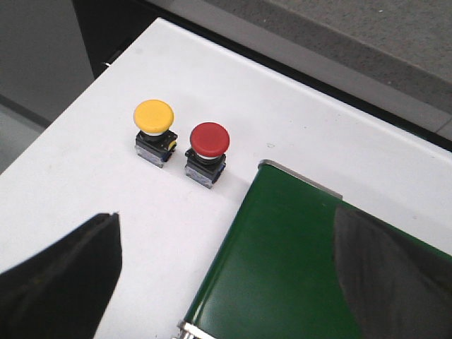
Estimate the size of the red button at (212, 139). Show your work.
Physical size ≈ 3.6 cm
Edges: (190, 139), (229, 139)
Apparent size = 229 − 190 = 39 px
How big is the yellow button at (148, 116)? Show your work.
Physical size ≈ 3.6 cm
Edges: (134, 116), (173, 116)
Apparent size = 173 − 134 = 39 px
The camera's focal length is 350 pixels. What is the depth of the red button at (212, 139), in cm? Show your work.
Distance from the camera = focal length × physical size / apparent size = 350 × 3.6 / 39 = 32.3 cm
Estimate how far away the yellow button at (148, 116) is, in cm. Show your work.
Distance from the camera = focal length × physical size / apparent size = 350 × 3.6 / 39 = 32.3 cm
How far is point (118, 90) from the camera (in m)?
0.43
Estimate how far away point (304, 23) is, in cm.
40.9
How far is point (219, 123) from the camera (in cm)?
42.5
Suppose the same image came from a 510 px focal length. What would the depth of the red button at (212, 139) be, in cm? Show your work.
Distance from the camera = focal length × physical size / apparent size = 510 × 3.6 / 39 = 47.1 cm
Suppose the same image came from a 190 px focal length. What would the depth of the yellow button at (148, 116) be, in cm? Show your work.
Distance from the camera = focal length × physical size / apparent size = 190 × 3.6 / 39 = 17.5 cm
